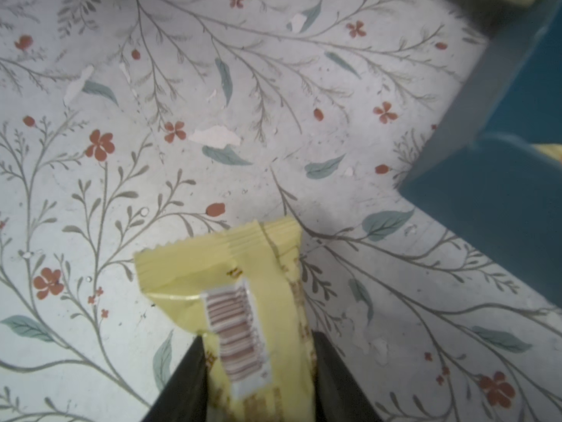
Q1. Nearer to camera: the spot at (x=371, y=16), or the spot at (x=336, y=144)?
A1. the spot at (x=336, y=144)

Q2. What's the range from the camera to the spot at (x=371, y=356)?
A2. ~13.7cm

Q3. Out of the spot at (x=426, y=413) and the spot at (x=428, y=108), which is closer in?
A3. the spot at (x=426, y=413)

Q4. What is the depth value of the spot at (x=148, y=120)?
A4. ~15.7cm

